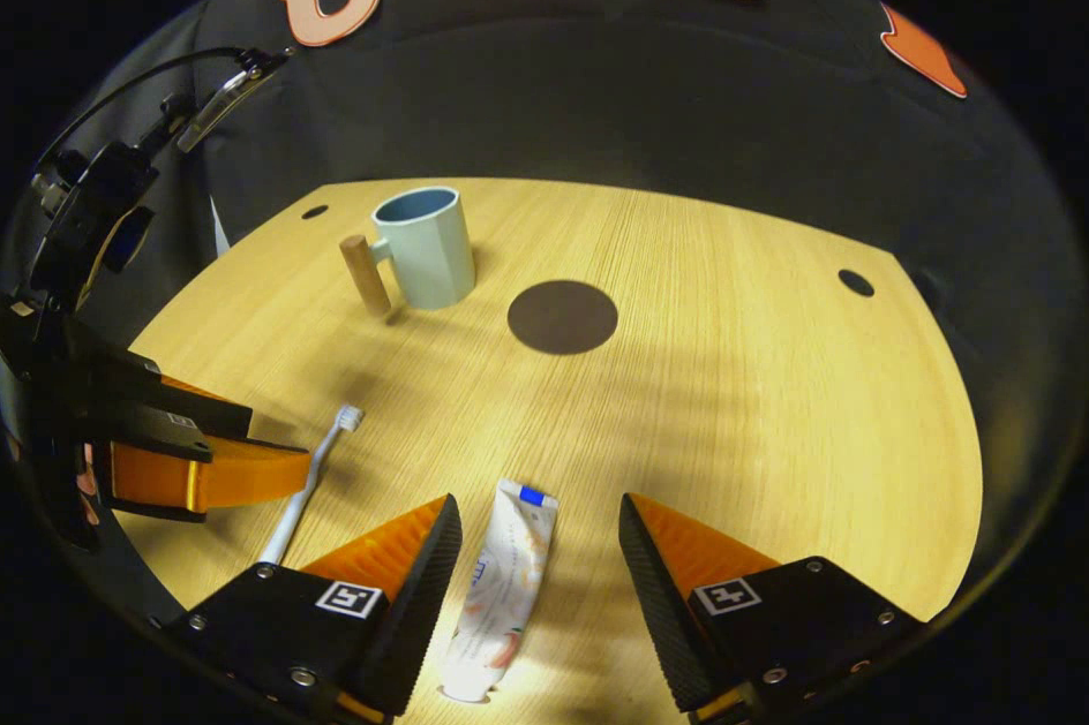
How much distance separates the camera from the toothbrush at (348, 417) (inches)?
9.3
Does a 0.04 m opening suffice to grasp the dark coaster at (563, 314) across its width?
No
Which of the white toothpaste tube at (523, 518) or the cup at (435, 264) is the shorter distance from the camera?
white toothpaste tube
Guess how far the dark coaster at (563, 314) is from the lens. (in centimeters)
30.8
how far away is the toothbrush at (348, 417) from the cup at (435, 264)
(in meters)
0.155
